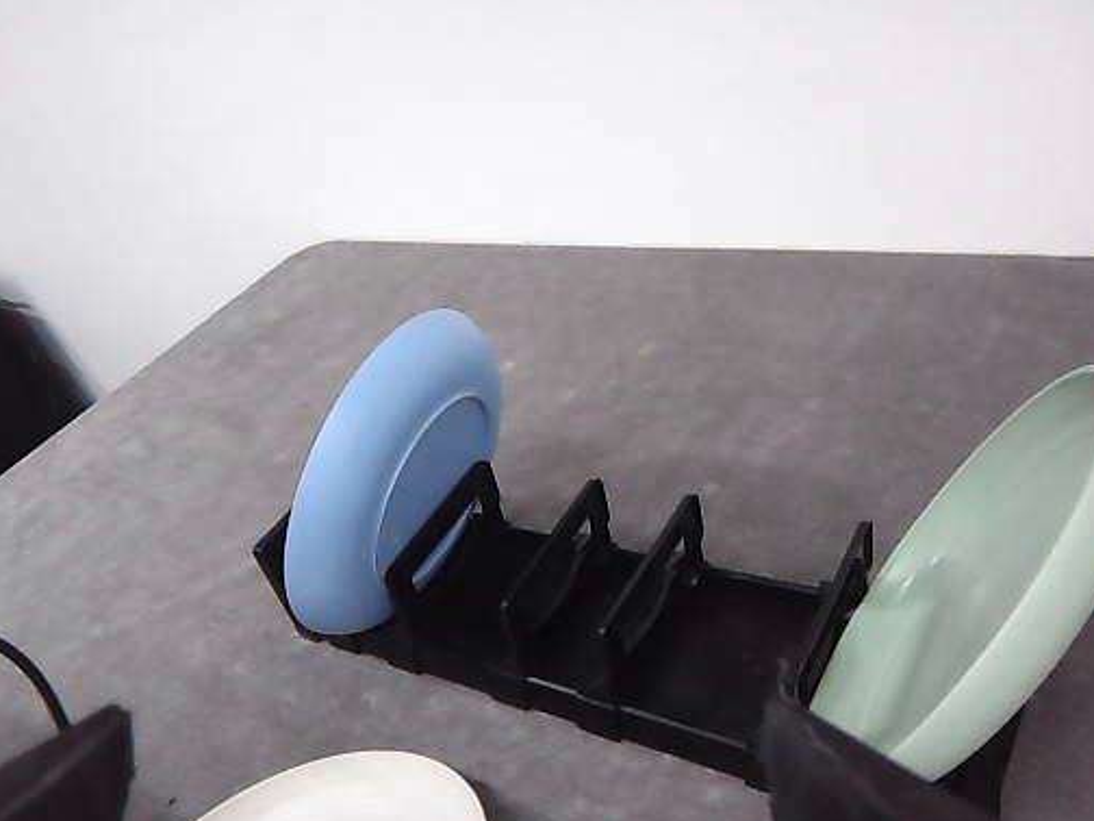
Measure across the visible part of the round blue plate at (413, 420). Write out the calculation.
Actual size ~ 18.0 cm
Edges: (295, 614), (476, 330)
Size in pixels = sqrt((476 - 295)**2 + (614 - 330)**2) = 337 px
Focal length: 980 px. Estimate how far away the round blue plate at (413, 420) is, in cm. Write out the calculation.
Depth = focal length * actual size / size in pixels = 980 * 18.0 / 337 = 52.3 cm
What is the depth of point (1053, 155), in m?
0.652
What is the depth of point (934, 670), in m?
0.426
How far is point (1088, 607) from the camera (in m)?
0.309
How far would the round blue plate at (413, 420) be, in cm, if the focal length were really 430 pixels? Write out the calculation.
Depth = focal length * actual size / size in pixels = 430 * 18.0 / 337 = 23.0 cm
